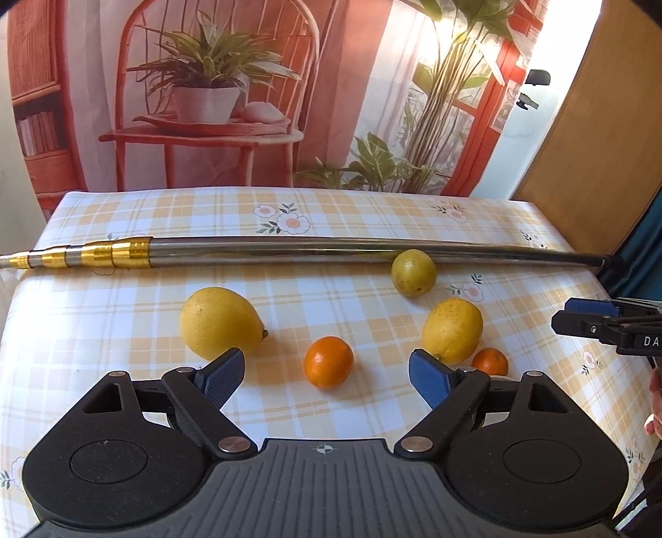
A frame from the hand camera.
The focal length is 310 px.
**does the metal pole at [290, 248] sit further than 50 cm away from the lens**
No

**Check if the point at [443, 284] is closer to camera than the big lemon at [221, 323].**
No

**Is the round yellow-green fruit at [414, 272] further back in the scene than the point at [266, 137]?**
No

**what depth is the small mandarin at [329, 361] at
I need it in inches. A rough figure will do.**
Roughly 9 in from the viewpoint.

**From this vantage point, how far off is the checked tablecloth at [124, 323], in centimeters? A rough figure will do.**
Maybe 23 cm.

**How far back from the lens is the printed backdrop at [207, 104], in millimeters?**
527 mm, roughly.

